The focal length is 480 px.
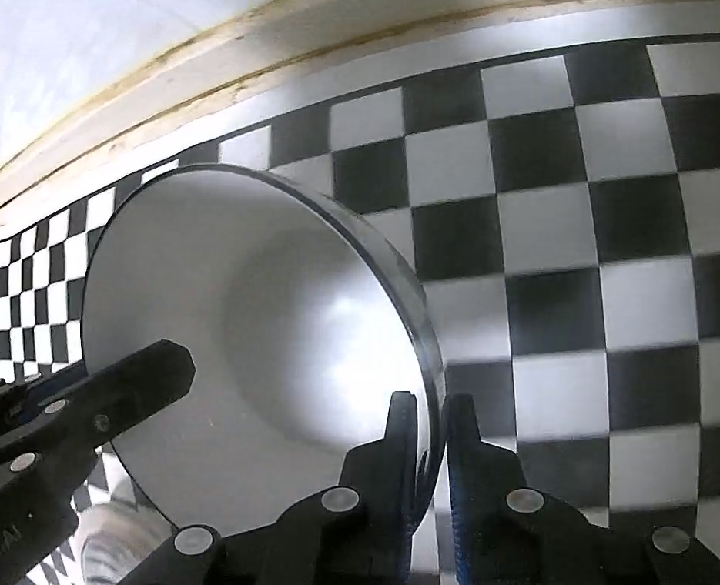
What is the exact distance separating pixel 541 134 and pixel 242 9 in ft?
0.59

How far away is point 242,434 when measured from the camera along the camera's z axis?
0.564ft

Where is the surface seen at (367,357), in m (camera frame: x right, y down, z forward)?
(0.002, 0.022, 0.162)

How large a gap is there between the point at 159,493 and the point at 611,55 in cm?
27.0

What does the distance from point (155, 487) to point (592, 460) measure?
7.26 inches

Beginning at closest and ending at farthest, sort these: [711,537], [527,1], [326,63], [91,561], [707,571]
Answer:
[707,571], [711,537], [527,1], [326,63], [91,561]

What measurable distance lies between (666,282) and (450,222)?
10.5 centimetres

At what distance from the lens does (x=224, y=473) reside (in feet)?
0.54

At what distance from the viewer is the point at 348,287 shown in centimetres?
16.0

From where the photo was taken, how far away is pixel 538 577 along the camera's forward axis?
0.196 ft

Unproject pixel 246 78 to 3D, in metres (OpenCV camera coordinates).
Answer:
(-0.078, -0.138, 0.285)

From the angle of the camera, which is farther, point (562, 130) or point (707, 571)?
point (562, 130)

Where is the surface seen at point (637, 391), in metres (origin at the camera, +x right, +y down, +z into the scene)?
(0.120, 0.045, 0.182)

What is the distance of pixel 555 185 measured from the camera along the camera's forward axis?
0.656 feet

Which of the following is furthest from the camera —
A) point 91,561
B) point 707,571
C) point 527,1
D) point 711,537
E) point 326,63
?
point 91,561

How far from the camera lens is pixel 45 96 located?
11.62 inches

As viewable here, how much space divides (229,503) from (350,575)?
4.24 inches

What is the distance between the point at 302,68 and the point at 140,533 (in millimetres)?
340

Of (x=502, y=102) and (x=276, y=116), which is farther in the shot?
(x=276, y=116)

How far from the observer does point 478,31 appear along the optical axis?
8.51 inches

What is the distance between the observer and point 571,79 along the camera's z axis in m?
0.20

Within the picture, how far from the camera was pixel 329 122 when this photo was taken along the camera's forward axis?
25.6 centimetres

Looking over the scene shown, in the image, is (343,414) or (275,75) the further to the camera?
(275,75)
